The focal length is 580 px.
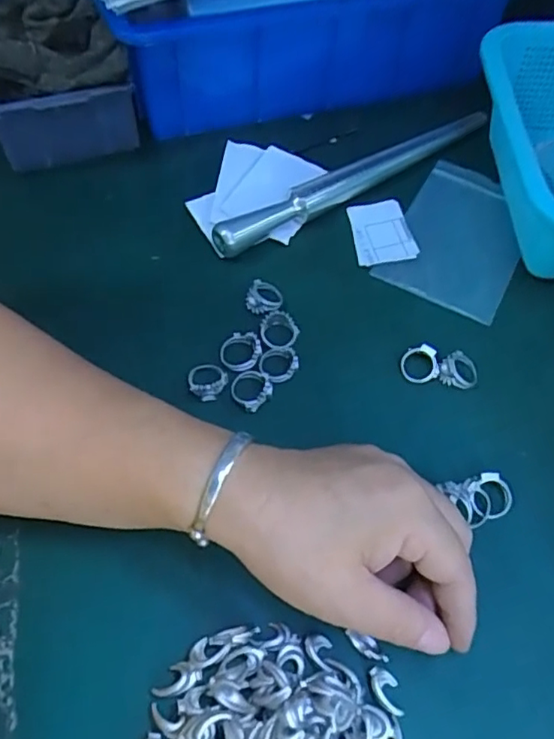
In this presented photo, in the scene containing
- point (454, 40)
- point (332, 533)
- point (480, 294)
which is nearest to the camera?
point (332, 533)

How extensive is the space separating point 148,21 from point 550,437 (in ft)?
1.130

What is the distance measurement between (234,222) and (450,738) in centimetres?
29.0

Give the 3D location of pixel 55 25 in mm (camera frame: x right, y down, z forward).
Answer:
(-162, -250, 422)

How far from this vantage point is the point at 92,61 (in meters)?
0.379

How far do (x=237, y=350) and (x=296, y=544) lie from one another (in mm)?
141

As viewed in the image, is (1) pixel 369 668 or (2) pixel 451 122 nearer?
(1) pixel 369 668

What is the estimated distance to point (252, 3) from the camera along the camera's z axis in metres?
0.371

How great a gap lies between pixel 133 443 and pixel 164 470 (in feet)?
0.057

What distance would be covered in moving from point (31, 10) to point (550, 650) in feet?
1.749

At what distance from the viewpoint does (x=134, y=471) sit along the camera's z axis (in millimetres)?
238

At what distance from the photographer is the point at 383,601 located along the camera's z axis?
0.228m

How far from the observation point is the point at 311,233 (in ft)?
1.257

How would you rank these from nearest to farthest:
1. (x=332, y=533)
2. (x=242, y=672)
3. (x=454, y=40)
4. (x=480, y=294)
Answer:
(x=332, y=533), (x=242, y=672), (x=480, y=294), (x=454, y=40)

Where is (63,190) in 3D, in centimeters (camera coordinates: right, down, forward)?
(-15.3, -12.8, 41.6)

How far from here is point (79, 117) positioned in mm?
387

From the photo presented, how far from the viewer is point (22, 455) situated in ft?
0.791

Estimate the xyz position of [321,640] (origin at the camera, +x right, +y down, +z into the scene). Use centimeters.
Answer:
(2.0, 12.0, 25.5)

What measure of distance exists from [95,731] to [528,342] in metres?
0.296

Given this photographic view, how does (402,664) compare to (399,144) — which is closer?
(402,664)

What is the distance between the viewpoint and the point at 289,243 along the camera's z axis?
0.377 meters

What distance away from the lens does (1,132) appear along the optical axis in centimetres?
39.4

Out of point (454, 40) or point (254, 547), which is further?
point (454, 40)
